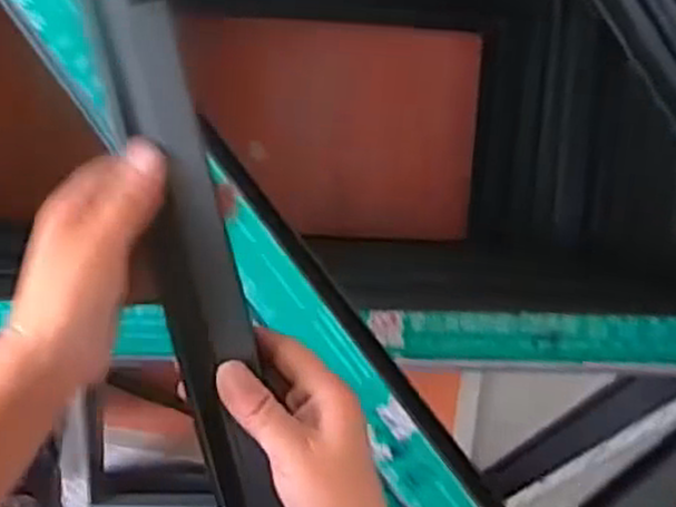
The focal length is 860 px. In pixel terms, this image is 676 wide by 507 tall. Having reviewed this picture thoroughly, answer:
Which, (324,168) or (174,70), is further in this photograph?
(324,168)

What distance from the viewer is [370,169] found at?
142.1 cm

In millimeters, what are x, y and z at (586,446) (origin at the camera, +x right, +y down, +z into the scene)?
(341, 274, 1289)

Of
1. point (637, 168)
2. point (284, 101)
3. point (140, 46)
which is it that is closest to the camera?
point (140, 46)

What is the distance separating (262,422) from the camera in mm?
446

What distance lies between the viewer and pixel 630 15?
0.808 metres

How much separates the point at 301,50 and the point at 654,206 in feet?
1.890

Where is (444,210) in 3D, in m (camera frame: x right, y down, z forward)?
(0.167, -0.071, 1.482)

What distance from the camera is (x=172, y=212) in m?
0.444

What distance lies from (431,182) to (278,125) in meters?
0.273

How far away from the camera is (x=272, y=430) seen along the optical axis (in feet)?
1.459

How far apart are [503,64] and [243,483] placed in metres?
1.131

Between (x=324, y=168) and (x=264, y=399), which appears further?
(x=324, y=168)

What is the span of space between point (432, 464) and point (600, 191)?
59.5 cm

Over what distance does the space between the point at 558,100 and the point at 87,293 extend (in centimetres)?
98.3

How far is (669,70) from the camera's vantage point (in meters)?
0.816

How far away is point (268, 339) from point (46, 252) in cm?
13.8

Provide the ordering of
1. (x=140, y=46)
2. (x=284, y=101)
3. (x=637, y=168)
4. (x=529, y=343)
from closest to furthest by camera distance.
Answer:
1. (x=140, y=46)
2. (x=529, y=343)
3. (x=637, y=168)
4. (x=284, y=101)

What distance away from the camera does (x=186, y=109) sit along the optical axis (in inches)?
17.02

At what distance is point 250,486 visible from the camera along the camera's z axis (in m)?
0.479

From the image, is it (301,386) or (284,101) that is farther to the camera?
(284,101)

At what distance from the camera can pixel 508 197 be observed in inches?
56.59

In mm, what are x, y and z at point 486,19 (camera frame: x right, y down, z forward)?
(230, -381, 1482)
